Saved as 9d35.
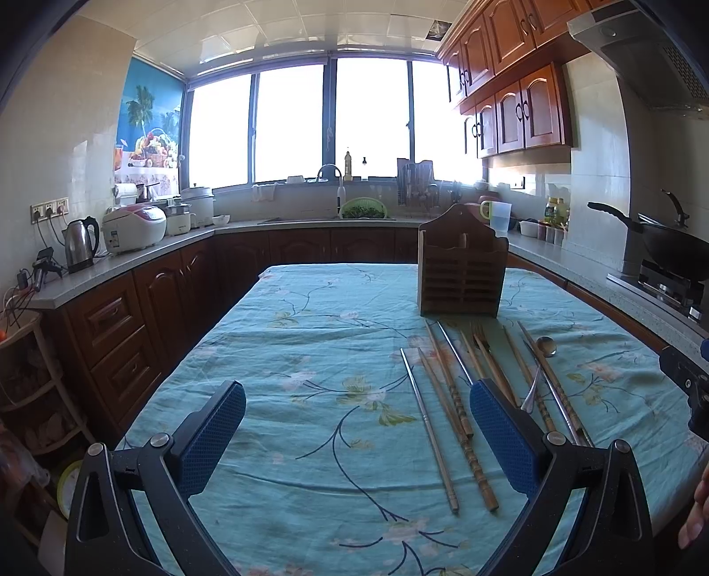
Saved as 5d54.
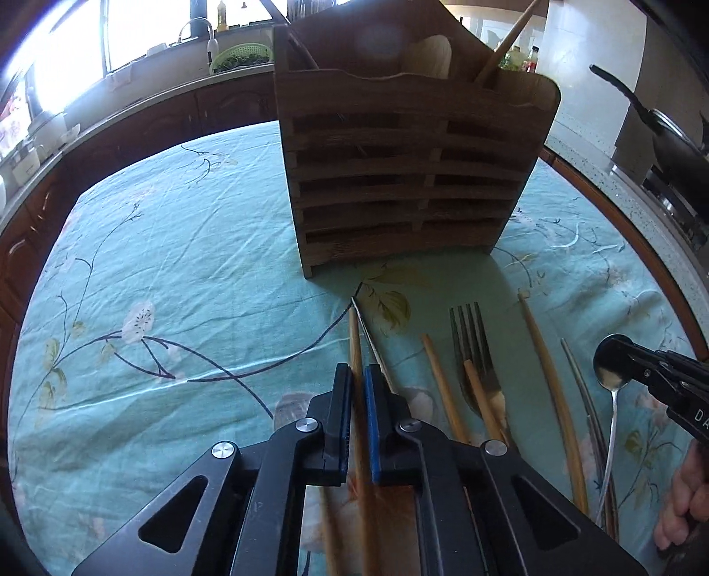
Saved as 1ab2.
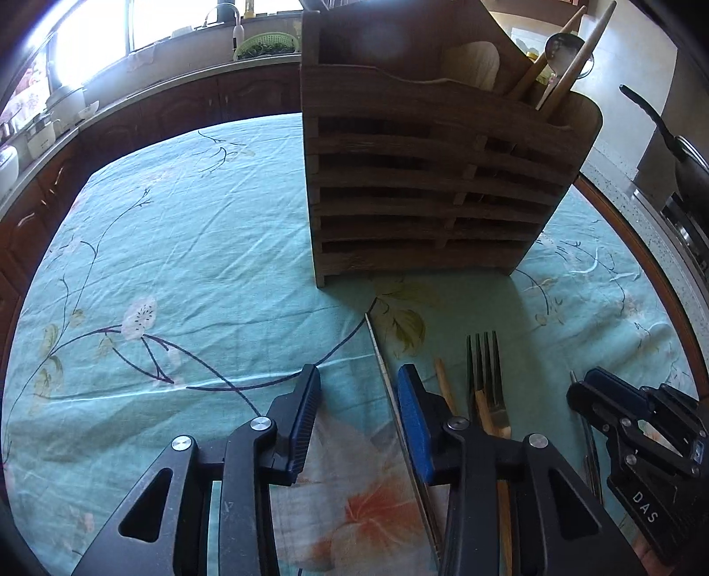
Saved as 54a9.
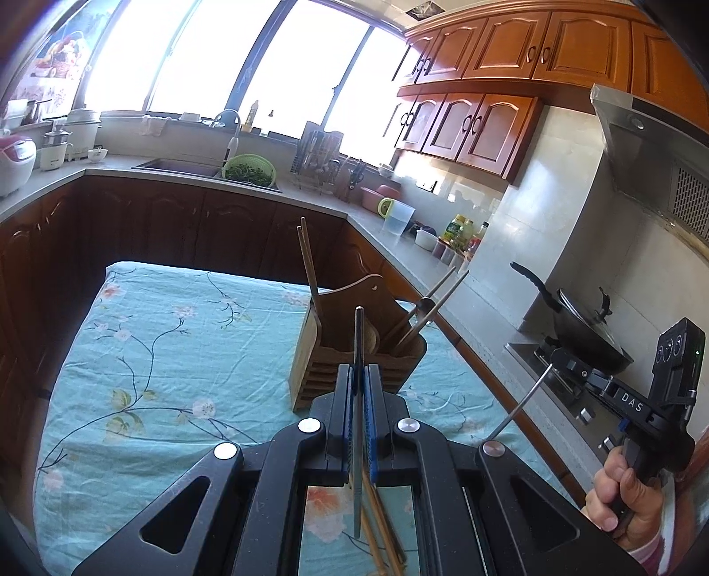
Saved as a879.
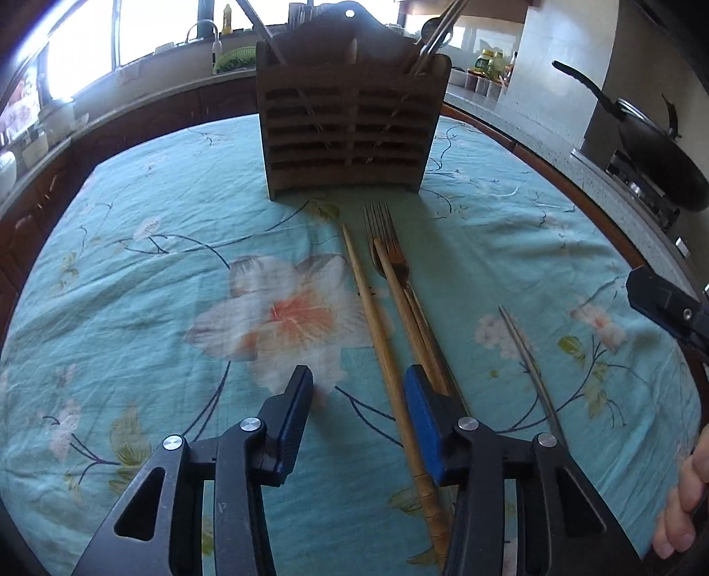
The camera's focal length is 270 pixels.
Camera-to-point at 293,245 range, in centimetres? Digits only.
17.9
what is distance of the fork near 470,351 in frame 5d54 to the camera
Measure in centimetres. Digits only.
12.8
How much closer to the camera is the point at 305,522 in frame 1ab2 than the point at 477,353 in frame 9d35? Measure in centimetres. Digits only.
25.8
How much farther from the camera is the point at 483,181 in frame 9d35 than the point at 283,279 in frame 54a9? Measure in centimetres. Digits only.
46.7
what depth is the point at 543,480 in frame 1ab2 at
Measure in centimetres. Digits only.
4.7
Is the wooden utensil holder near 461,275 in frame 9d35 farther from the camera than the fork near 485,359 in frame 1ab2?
Yes
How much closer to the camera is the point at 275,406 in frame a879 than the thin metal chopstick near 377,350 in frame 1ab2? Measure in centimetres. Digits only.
2.8
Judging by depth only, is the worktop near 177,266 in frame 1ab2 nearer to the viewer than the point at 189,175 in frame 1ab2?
Yes
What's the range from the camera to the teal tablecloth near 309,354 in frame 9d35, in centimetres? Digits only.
33.3
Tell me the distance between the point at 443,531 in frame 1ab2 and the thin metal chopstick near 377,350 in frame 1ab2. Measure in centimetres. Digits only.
8.4
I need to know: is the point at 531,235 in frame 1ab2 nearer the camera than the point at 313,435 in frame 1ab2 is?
No
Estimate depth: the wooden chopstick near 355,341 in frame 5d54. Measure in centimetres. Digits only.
12.7
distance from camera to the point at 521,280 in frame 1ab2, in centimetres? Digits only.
15.1
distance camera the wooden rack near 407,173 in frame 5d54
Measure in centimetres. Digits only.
10.6
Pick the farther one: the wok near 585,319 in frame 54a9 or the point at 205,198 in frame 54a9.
point at 205,198 in frame 54a9
